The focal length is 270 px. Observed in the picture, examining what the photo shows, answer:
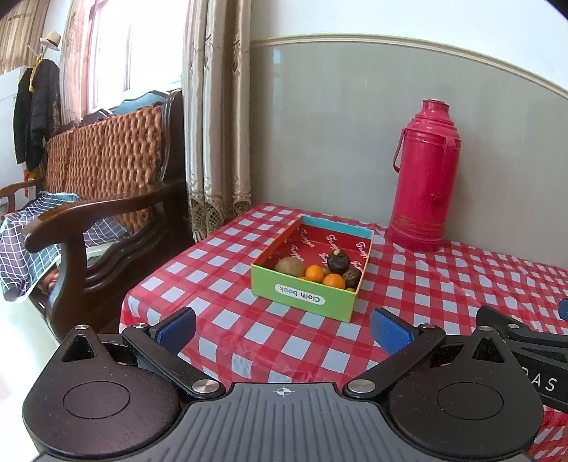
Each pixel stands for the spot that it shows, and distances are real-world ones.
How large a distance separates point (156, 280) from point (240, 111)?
541mm

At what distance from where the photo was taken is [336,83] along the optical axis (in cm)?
63.9

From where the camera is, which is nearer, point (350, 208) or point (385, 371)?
point (385, 371)

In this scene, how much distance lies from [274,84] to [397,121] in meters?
0.385

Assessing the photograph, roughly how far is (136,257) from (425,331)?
0.831 metres

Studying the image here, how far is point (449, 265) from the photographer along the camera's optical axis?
0.524 meters

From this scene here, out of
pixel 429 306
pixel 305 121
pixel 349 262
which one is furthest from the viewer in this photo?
pixel 305 121

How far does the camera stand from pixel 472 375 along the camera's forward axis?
55 mm

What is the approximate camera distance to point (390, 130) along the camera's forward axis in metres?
0.629

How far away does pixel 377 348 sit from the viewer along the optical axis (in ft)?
1.073

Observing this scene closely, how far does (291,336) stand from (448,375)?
0.304m

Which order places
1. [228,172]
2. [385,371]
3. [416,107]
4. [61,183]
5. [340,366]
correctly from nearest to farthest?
1. [385,371]
2. [340,366]
3. [416,107]
4. [228,172]
5. [61,183]

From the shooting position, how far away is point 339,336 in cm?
35.0

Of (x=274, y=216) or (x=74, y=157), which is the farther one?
(x=74, y=157)

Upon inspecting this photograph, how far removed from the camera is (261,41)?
662 mm

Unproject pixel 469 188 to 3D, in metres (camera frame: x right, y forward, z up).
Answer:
(0.508, 0.588, 0.156)

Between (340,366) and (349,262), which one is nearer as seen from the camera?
(340,366)

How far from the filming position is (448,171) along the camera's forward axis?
1.567ft

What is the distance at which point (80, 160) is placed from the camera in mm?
1060

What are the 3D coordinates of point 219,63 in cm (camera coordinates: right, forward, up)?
(-18.6, 61.6, 52.3)

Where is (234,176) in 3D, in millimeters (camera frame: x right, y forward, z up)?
(-155, 801, 215)

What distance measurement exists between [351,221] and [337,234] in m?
0.177

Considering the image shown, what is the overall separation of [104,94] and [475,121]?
1856 millimetres
